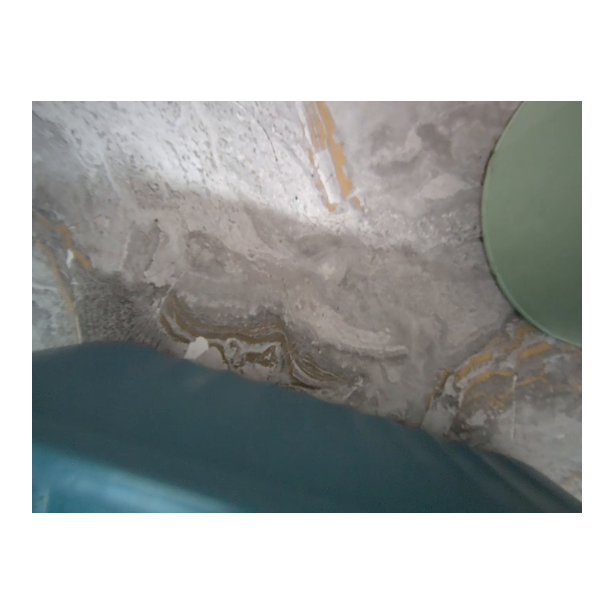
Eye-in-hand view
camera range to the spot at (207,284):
9.7cm
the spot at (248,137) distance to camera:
9.1cm
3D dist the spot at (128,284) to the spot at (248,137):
7.5cm
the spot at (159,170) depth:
9.4cm
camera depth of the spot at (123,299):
9.9cm
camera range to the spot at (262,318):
9.7cm
